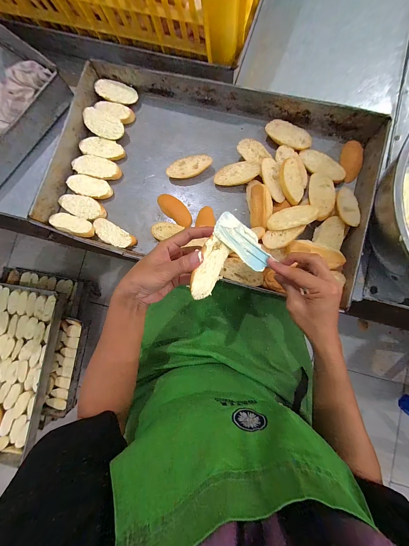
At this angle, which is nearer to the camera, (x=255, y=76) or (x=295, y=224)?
(x=295, y=224)

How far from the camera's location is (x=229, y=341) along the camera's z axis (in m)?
0.434

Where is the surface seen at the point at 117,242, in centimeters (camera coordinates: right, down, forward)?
(-17.9, -6.3, 43.6)

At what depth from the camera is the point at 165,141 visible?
474mm

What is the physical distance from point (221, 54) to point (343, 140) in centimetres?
30.2

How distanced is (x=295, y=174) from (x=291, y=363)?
0.360 m

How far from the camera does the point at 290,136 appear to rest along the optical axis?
42.7cm

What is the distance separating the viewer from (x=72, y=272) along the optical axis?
107.9 cm

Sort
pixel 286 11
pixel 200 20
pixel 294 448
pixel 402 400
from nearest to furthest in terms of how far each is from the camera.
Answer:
pixel 294 448 → pixel 200 20 → pixel 286 11 → pixel 402 400

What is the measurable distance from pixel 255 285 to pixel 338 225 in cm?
18.6

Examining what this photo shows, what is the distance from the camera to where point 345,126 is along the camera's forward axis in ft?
1.369

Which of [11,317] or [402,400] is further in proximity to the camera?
[402,400]

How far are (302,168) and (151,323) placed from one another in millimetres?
431

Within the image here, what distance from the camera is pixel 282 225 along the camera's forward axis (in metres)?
0.366

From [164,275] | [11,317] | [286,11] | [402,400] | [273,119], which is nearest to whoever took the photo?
[164,275]

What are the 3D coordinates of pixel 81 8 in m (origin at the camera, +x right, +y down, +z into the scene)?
(-0.234, -0.502, 0.404)

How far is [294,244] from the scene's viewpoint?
14.98 inches

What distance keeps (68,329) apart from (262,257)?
901mm

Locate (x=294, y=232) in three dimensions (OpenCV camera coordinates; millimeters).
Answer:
(155, -71, 369)

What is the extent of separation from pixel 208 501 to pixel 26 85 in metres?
0.730

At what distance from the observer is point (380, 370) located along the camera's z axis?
37.23 inches

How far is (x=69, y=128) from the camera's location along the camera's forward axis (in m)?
0.437

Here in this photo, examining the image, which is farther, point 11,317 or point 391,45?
point 11,317
